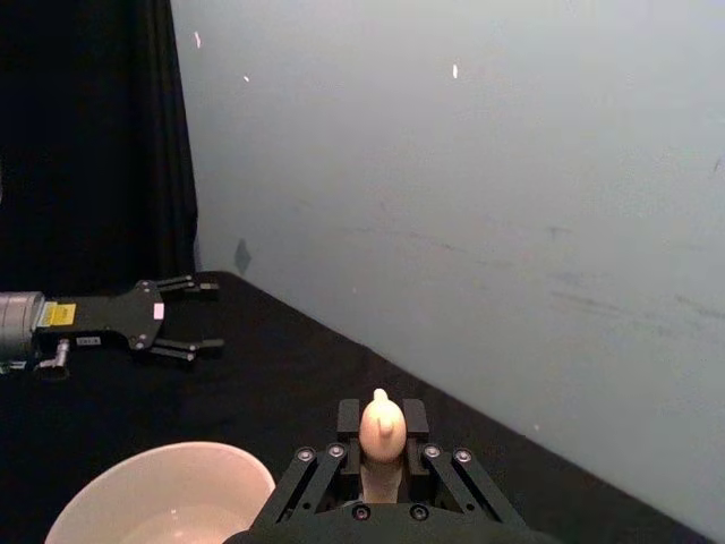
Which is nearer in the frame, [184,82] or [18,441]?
[18,441]

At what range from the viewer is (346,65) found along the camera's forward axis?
1.862 feet

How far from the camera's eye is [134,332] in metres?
0.38

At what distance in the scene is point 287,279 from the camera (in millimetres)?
775

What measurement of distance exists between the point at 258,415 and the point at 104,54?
79.6cm

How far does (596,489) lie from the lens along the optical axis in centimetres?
39.2

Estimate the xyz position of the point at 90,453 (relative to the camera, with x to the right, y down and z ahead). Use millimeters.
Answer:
(-251, 169, 410)

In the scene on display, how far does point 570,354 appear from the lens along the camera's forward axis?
41.8cm

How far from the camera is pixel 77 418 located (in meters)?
0.46

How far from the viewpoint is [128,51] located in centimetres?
88.8

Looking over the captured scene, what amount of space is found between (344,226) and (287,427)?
28.7 centimetres

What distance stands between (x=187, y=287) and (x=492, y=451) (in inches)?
13.53

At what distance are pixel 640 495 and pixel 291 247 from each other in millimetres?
561

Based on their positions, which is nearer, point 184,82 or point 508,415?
point 508,415

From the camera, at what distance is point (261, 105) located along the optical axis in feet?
2.40

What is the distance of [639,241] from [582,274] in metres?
0.05

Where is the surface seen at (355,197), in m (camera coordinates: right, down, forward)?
(-0.007, -0.100, 0.603)

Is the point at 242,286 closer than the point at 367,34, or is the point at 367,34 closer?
the point at 367,34

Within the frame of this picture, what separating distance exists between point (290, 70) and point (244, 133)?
0.17 m

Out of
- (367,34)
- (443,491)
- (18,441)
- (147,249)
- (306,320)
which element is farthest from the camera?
(147,249)

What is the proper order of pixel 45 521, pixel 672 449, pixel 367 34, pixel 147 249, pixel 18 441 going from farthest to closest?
pixel 147 249
pixel 367 34
pixel 18 441
pixel 672 449
pixel 45 521

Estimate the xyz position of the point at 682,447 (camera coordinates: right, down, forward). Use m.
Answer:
(0.263, 0.143, 0.360)

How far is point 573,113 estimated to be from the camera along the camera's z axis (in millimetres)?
376
